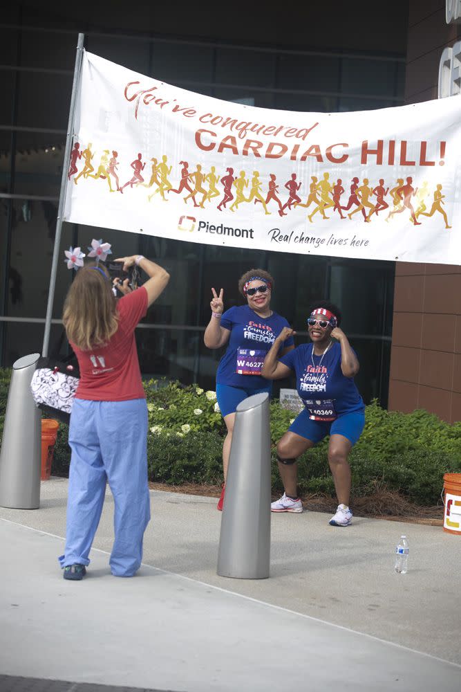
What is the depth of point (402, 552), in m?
6.258
